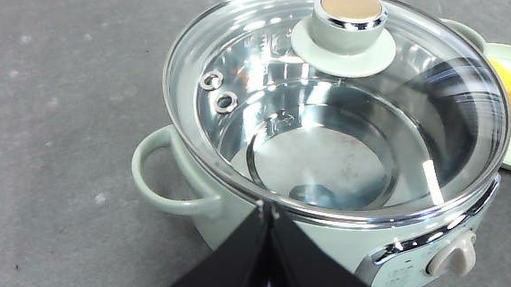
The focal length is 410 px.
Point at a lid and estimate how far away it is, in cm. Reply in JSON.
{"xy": [329, 101], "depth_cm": 36.8}
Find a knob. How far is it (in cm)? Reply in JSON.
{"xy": [456, 257], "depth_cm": 25.9}
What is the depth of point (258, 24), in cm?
34.8
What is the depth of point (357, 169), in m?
0.360
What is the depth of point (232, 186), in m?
0.237
